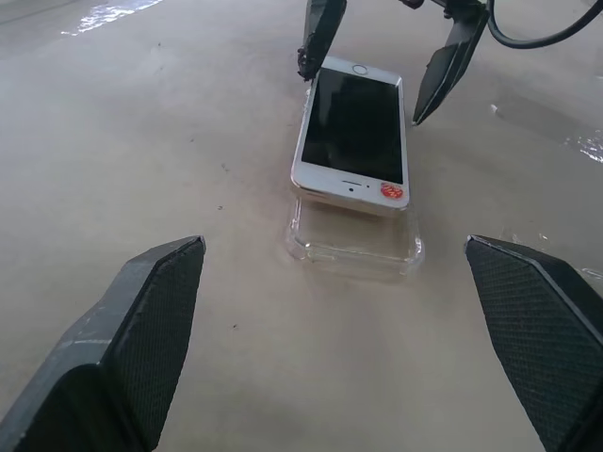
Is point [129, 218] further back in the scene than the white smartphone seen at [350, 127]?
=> no
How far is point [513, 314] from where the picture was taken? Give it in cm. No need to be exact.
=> 8 cm
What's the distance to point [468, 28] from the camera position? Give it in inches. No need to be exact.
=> 8 in
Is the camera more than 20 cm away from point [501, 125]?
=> yes
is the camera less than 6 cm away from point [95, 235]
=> no
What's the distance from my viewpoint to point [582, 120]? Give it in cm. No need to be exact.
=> 27 cm
